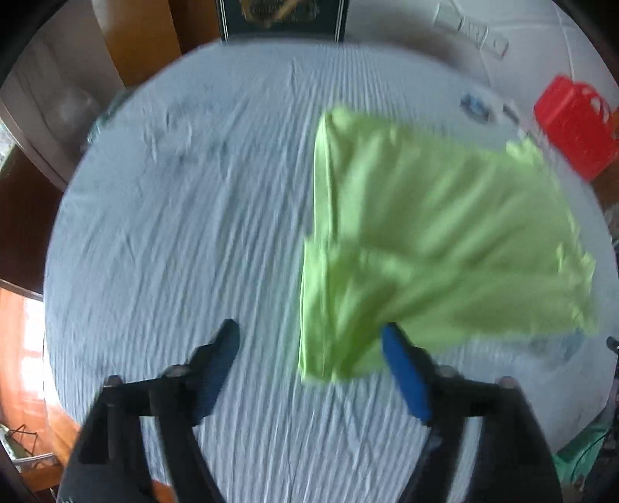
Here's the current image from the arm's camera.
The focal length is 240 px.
am i right that pixel (297, 136) is further from camera than pixel (170, 274)
Reply YES or NO.
=> YES
Work out which of pixel (445, 186) and pixel (260, 391) is closer to the camera. Tell me briefly.
=> Looks like pixel (260, 391).
Which of these two is further from the camera: pixel (286, 403), pixel (170, 233)? Tell me briefly.
=> Pixel (170, 233) is further away.
Estimate the camera's range to pixel (465, 136). [mm] Tell me briefly.
=> Approximately 284 mm.
